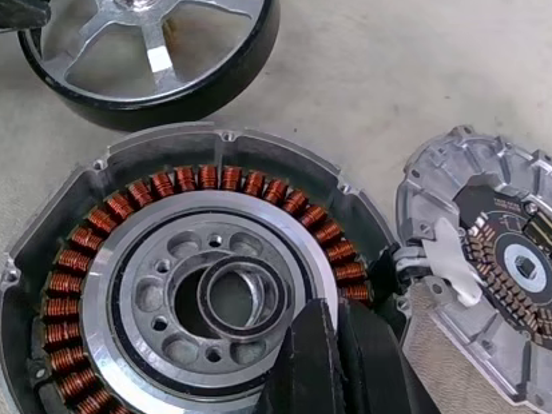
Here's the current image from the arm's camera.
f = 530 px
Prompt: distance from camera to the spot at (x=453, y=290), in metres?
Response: The spot at (x=453, y=290) sits about 0.140 metres away.

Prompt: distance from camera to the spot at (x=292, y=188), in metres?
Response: The spot at (x=292, y=188) sits about 0.162 metres away.

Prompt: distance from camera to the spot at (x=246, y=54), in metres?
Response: The spot at (x=246, y=54) sits about 0.174 metres away.

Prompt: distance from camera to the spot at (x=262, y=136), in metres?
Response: The spot at (x=262, y=136) sits about 0.159 metres away.

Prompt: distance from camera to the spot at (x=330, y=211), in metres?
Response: The spot at (x=330, y=211) sits about 0.159 metres away.

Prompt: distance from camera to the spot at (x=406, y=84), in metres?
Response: The spot at (x=406, y=84) sits about 0.221 metres away.

